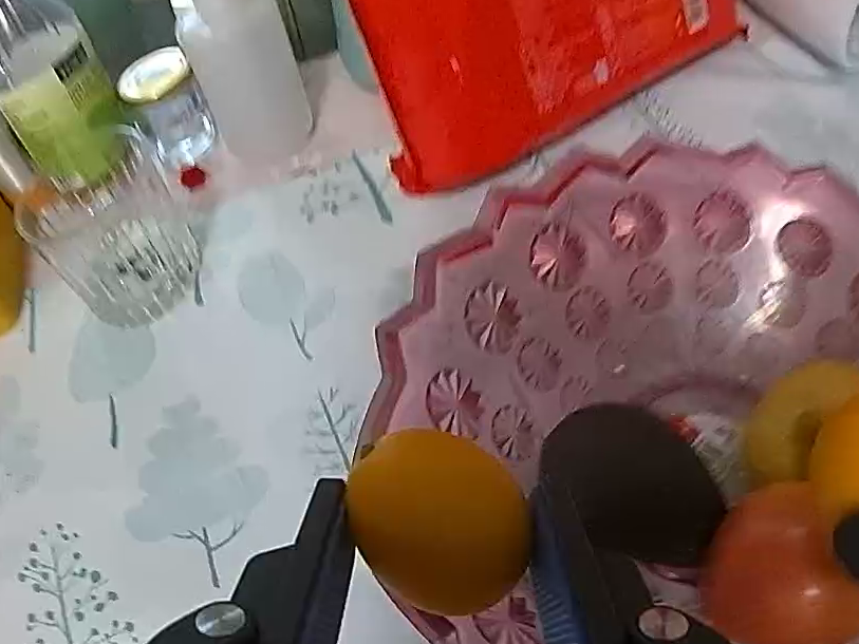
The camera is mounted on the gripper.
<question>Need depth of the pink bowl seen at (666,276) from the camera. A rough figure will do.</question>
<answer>around 11 inches</answer>
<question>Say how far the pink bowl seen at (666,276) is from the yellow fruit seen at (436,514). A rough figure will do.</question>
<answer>around 9 inches</answer>
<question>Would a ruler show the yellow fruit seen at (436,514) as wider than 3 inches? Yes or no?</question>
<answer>no</answer>
